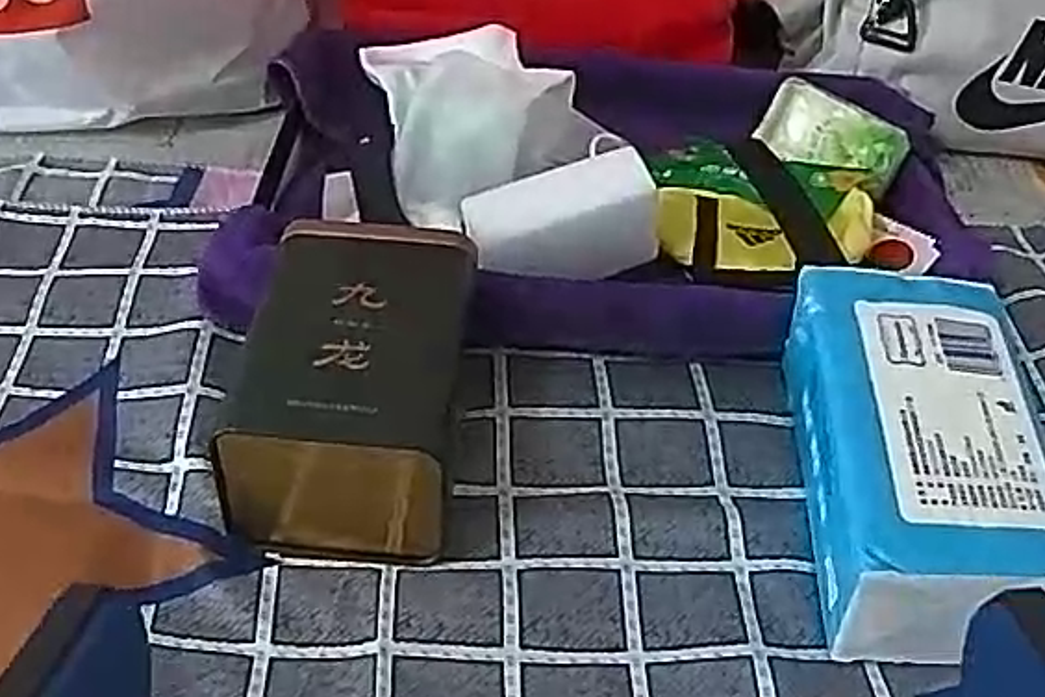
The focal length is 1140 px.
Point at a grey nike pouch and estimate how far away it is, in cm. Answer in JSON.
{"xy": [1040, 26], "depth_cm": 61.4}
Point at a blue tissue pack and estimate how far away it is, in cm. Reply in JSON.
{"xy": [929, 453], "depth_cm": 38.4}
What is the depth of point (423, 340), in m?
0.40
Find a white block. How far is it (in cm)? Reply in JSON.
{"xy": [567, 212], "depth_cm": 47.6}
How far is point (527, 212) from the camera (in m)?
0.47
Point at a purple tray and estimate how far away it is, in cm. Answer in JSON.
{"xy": [612, 316], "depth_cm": 47.8}
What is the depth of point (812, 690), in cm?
36.9
